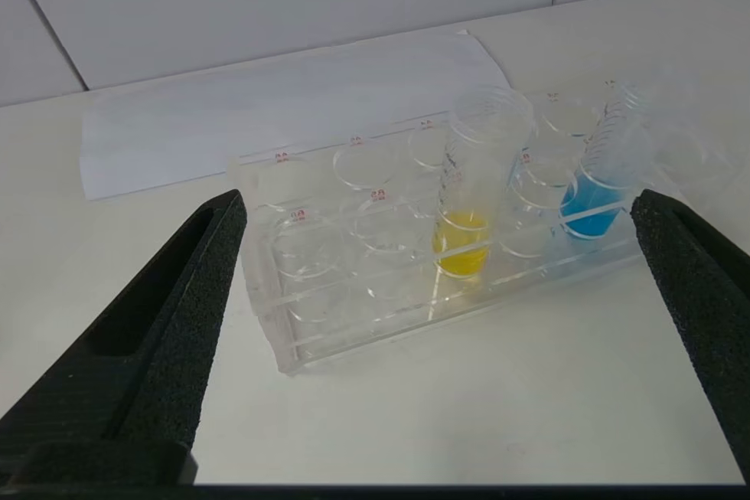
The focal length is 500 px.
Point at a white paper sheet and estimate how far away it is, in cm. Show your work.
Position in the image: (164, 131)
Edge pixels: (81, 150), (494, 62)
Apparent size = √((494 - 81)² + (150 - 62)²) = 422 px
Real size ≈ 30.3 cm
Depth = focal length · real size / apparent size = 500 · 30.3 / 422 = 35.9 cm
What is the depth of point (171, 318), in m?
0.080
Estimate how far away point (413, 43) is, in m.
0.407
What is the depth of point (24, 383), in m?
0.240
